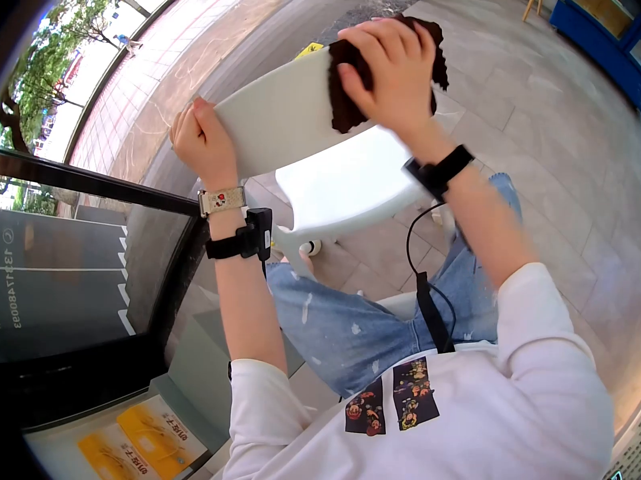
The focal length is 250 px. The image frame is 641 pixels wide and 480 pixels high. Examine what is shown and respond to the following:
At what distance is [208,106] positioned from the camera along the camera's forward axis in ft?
0.636

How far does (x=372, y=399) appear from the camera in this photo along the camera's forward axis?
0.252 meters

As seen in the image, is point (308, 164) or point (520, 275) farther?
point (308, 164)

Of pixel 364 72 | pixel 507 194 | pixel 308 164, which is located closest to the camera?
pixel 364 72

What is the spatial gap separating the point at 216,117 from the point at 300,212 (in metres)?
0.366

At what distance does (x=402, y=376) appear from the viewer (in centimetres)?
28.5

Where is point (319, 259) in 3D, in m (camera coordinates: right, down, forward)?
(-0.005, 0.086, 1.072)

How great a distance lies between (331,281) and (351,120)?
85.3cm

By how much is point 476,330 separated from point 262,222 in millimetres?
415

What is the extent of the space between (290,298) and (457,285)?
356 millimetres

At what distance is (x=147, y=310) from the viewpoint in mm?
1433

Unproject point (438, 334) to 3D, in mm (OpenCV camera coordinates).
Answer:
(205, 168, 375)

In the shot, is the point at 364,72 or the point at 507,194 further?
the point at 507,194

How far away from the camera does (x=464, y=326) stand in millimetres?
384

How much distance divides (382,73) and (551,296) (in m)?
0.267

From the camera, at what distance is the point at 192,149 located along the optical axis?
8.19 inches

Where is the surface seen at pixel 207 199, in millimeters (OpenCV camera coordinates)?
(-125, -45, 249)

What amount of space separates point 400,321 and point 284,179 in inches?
18.10

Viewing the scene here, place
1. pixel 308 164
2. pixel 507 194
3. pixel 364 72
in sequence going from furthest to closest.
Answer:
pixel 308 164
pixel 507 194
pixel 364 72

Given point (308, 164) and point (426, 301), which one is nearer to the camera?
point (426, 301)

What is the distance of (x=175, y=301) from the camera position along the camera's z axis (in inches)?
53.32

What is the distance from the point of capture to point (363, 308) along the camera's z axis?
50.8cm

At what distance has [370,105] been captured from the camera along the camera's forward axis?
0.670 ft
